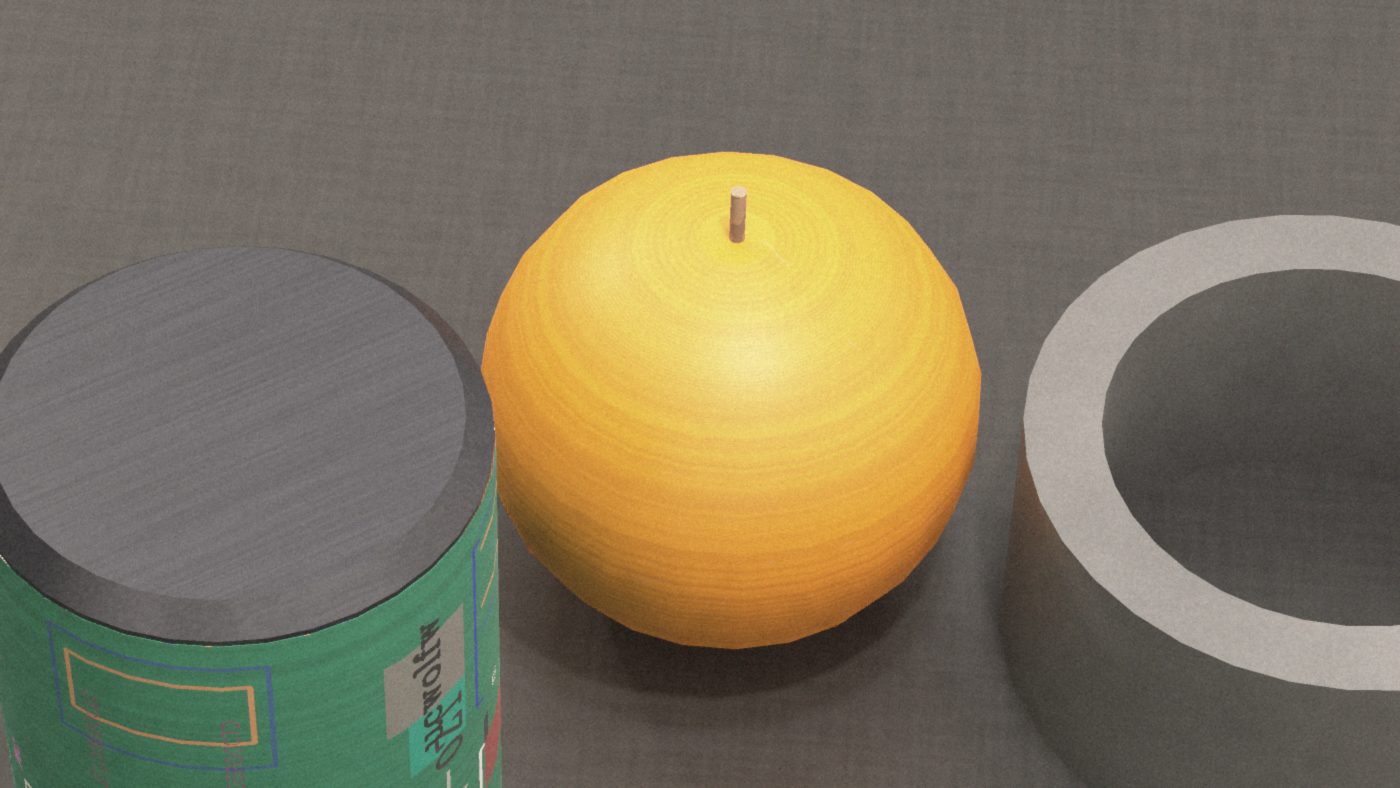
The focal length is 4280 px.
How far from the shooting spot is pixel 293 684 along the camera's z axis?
58.4 cm

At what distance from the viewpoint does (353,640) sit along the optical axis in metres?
0.582

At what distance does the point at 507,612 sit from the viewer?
716mm

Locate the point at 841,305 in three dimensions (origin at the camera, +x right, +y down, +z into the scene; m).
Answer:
(0.022, -0.014, 0.666)

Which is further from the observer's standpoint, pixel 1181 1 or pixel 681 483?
pixel 1181 1

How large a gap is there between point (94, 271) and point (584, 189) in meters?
0.090

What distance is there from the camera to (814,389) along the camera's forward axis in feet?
2.167

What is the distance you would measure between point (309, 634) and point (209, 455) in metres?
0.032

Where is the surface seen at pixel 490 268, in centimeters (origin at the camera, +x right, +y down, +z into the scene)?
(-3.8, -2.3, 76.9)

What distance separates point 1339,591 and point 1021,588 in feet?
0.208

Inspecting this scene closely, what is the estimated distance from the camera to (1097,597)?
66.3cm

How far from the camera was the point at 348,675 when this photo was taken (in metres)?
0.587

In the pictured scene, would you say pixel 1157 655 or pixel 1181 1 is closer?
pixel 1157 655

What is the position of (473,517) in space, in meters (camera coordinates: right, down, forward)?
(-0.031, 0.017, 0.592)

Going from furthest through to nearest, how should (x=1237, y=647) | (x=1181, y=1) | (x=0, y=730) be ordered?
(x=1181, y=1)
(x=0, y=730)
(x=1237, y=647)

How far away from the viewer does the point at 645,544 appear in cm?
66.7

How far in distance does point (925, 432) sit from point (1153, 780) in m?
0.067

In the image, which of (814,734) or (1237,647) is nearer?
(1237,647)

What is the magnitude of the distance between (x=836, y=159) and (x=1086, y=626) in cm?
14.8

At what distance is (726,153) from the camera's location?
2.272 ft

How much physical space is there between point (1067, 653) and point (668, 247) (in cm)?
9.1

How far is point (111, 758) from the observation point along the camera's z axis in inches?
23.60

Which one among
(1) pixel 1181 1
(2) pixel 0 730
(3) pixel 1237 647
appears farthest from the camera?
(1) pixel 1181 1
